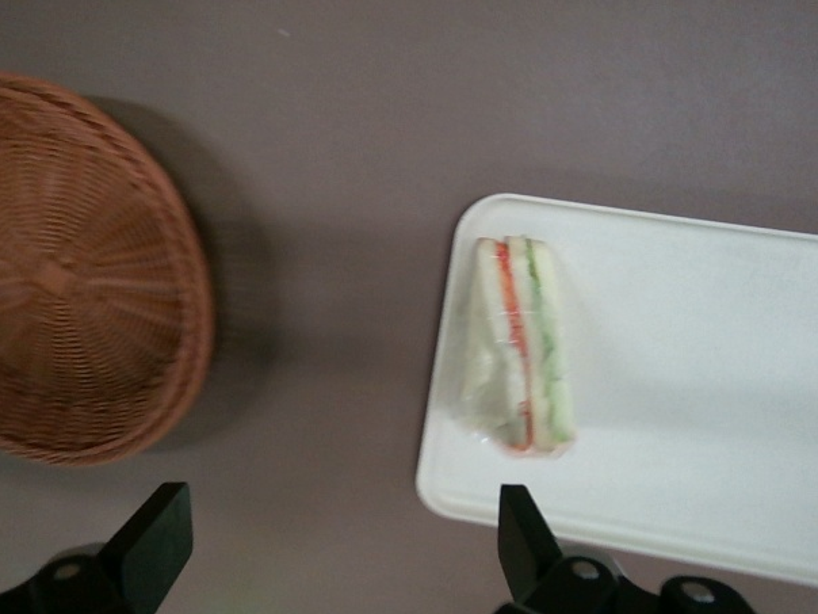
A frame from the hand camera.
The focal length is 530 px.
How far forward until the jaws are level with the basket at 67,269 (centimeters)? approx. 26.0 cm
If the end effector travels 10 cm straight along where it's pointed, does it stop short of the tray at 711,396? yep
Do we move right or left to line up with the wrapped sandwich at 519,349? right
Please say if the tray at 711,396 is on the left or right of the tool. right
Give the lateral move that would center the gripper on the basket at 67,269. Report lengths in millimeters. 239 mm left
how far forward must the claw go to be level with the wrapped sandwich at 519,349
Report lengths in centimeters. approx. 17.0 cm
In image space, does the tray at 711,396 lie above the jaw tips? yep
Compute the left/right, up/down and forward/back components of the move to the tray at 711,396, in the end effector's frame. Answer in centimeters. 25.3 cm right, 4.0 cm down, 21.9 cm forward
